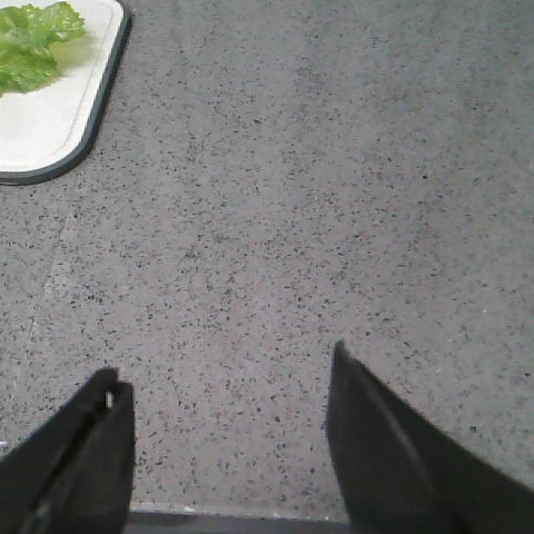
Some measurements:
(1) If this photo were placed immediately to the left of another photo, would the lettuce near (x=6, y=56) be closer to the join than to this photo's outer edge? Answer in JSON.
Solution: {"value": "no"}
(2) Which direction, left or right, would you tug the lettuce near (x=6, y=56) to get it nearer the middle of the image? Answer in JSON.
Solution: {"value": "right"}
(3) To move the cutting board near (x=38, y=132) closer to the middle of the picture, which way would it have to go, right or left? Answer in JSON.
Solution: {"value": "right"}
